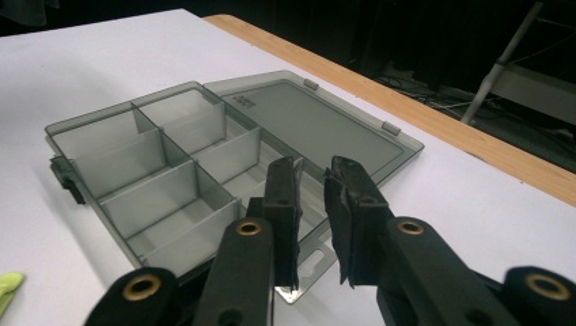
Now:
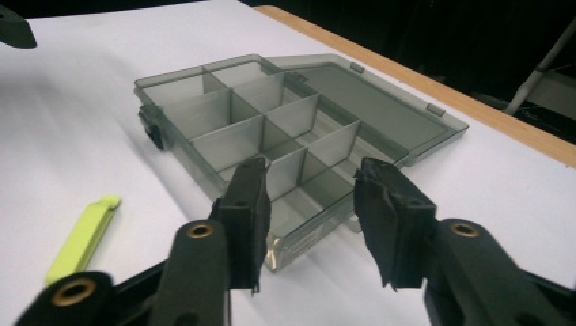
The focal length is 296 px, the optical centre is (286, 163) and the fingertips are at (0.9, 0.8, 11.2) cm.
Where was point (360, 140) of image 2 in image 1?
[306, 177]
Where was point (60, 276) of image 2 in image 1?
out of view
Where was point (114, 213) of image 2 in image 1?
[14, 297]
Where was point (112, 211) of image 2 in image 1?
[11, 294]
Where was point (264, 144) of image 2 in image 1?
[201, 189]
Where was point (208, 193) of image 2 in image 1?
[129, 259]
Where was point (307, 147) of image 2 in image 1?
[241, 197]
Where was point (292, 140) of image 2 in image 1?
[222, 188]
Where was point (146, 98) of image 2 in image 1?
[56, 148]
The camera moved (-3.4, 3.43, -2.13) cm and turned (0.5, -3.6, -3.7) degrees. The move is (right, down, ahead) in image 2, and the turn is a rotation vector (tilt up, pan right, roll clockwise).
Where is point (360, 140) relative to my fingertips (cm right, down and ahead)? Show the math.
Match in image 1: (306, 177)
Lens distortion: small
Without the rotation = (306, 177) rotated by (-0.5, 3.6, 3.7) degrees = (324, 182)
Parallax in y = 182 - 140 = 42 px
Pixels from centre = 182 - 163 = 19 px
Depth = (focal length * move down - pixels from centre * move ahead) / parallax = (296 * 3.43 - 19 * (-2.13)) / 42 = (1015.28 - (-40.47)) / 42 = 1055.75 / 42 = 25.1 cm
Right of the camera = (x - centre x) * depth / focal length = (360 - 286) * 25.1 / 296 = 6.3 cm
Down from the camera = (y - centre y) * depth / focal length = (140 - 163) * 25.1 / 296 = -2.0 cm
Offset = (right, down, depth) - fingertips = (6.3, -2.0, 25.1) - (0.9, 0.8, 11.2) = (5.4, -2.8, 13.9) cm
Would the fingertips close on that exact spot? no
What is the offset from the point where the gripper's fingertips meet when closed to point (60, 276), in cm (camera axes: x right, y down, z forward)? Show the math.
Match in image 1: out of view, so can't triangulate
Depth ≈ 15.8 cm
Right of the camera ≈ -12.2 cm
Down from the camera ≈ 6.1 cm
Offset = (right, down, depth) - fingertips = (-12.2, 6.1, 15.8) - (0.9, 0.8, 11.2) = (-13.1, 5.3, 4.6) cm
Would the fingertips close on that exact spot? no
